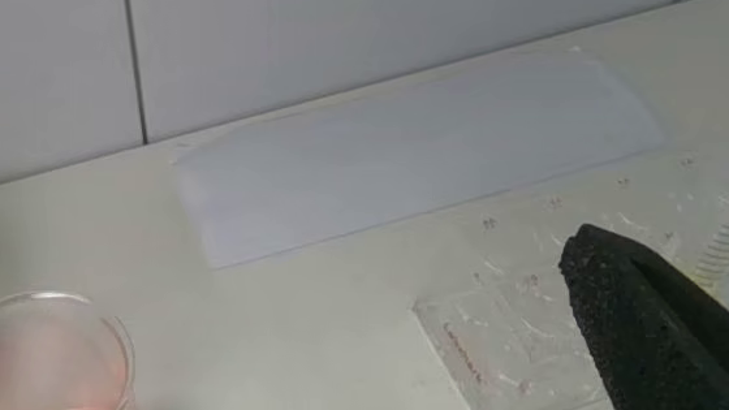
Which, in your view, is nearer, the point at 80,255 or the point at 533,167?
the point at 80,255

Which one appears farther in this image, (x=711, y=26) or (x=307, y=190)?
(x=711, y=26)

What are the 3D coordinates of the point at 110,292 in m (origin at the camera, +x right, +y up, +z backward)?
(-0.145, -0.049, -0.461)

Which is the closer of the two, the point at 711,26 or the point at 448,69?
the point at 448,69

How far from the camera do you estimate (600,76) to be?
0.614 meters

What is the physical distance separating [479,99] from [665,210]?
0.178m

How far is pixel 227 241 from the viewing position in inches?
19.30

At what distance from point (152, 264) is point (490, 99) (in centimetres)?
25.1

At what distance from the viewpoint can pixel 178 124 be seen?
0.546 m

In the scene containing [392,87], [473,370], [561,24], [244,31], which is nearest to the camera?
[473,370]

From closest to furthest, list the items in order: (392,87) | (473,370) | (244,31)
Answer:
(473,370) → (244,31) → (392,87)

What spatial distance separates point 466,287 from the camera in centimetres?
49.0

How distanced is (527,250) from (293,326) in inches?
5.65

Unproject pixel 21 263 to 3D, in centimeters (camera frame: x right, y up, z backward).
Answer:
(-20.2, -3.4, -46.7)

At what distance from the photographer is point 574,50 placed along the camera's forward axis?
2.066 feet

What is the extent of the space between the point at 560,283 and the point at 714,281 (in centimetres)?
9.2

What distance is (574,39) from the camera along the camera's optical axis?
0.642 metres

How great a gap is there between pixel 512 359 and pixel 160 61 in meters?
0.262

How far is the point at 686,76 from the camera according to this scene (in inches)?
24.57

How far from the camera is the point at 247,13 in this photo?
20.00 inches

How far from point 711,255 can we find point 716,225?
1.7 centimetres

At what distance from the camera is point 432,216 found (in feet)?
1.711

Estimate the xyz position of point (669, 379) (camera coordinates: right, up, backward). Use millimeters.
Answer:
(33, -20, -103)
